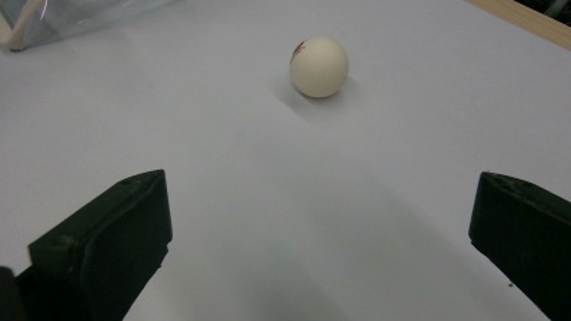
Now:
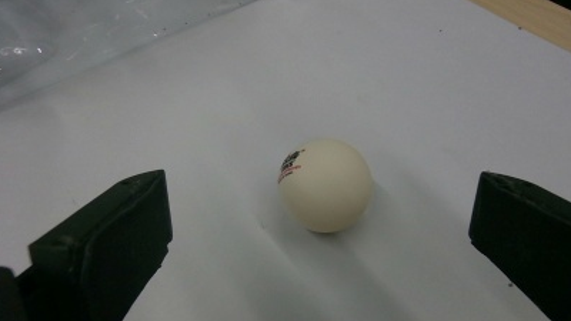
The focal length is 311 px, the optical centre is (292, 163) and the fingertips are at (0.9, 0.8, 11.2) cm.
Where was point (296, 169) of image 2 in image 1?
[303, 48]
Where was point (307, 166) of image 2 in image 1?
[310, 47]
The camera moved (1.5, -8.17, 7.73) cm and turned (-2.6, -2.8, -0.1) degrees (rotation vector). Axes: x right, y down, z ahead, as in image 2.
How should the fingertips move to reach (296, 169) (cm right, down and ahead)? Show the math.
Same point in image 1: (303, 48)
Lens distortion: small
Without the rotation = (303, 48) rotated by (2.6, 2.8, 0.1) degrees = (319, 31)
Shift in y = 31 − 169 = -138 px
Pixels from centre = 31 − 163 = -132 px
Depth = (focal length × move down − pixels from centre × move ahead) / shift = (311 × (-8.17) − (-132) × 7.73) / (-138) = (-2540.87 − (-1020.36)) / (-138) = -1520.51 / (-138) = 11.0 cm
Right of the camera = (x − centre x) × depth / focal length = (296 − 292) × 11.0 / 311 = 0.1 cm
Down from the camera = (y − centre y) × depth / focal length = (169 − 163) × 11.0 / 311 = 0.2 cm
Offset = (right, down, depth) − fingertips = (0.1, 0.2, 11.0) − (0.9, 0.8, 11.2) = (-0.8, -0.6, -0.2) cm
Between the fingers? yes
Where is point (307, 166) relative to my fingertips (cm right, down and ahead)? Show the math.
Same point in image 1: (310, 47)
Lens distortion: small
Without the rotation = (310, 47) rotated by (2.6, 2.8, 0.1) degrees = (326, 30)
Shift in y = 30 − 166 = -136 px
Pixels from centre = 30 − 163 = -133 px
Depth = (focal length × move down − pixels from centre × move ahead) / shift = (311 × (-8.17) − (-133) × 7.73) / (-136) = (-2540.87 − (-1028.09)) / (-136) = -1512.78 / (-136) = 11.1 cm
Right of the camera = (x − centre x) × depth / focal length = (307 − 292) × 11.1 / 311 = 0.5 cm
Down from the camera = (y − centre y) × depth / focal length = (166 − 163) × 11.1 / 311 = 0.1 cm
Offset = (right, down, depth) − fingertips = (0.5, 0.1, 11.1) − (0.9, 0.8, 11.2) = (-0.4, -0.7, -0.1) cm
Between the fingers? yes
